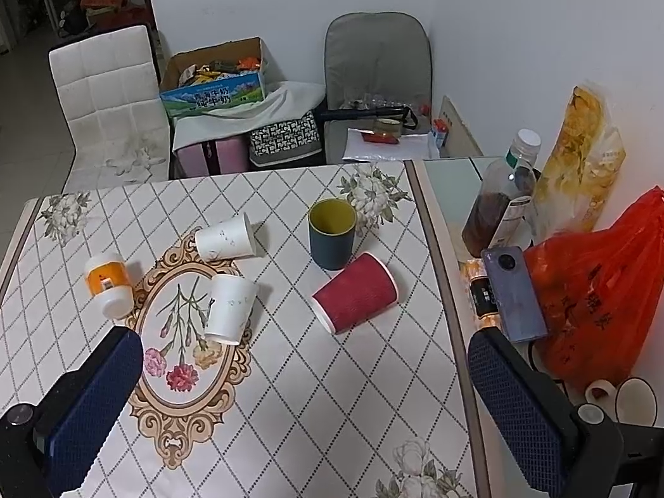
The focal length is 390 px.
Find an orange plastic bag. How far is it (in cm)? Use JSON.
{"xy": [602, 282], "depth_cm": 43.8}
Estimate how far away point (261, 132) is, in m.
1.327
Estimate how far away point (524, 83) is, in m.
0.789
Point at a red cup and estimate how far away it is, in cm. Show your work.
Pixel: (355, 292)
Edge pixels: (319, 320), (389, 271)
Apparent size = √((389 − 319)² + (320 − 271)²) = 85 px
Real size ≈ 12.4 cm
Depth = focal length × real size ÷ apparent size = 390 × 12.4 ÷ 85 = 56.9 cm
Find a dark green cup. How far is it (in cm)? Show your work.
Pixel: (331, 234)
Edge pixels: (309, 234), (355, 234)
Apparent size = 355 − 309 = 46 px
Real size ≈ 6.9 cm
Depth = focal length × real size ÷ apparent size = 390 × 6.9 ÷ 46 = 58.5 cm
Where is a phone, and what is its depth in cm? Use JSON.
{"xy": [513, 294], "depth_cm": 54.2}
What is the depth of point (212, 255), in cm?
64.5
